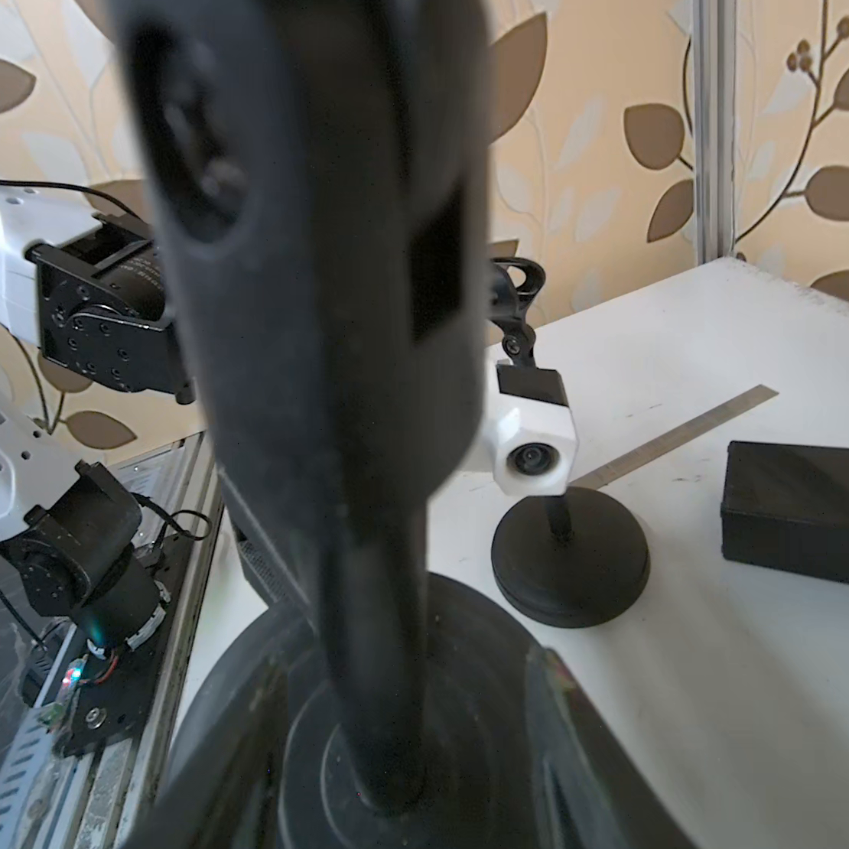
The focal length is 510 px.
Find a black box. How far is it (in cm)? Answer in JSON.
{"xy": [827, 512], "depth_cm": 30.7}
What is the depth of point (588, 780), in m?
0.064
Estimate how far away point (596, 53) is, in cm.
60.2
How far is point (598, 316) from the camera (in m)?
0.660
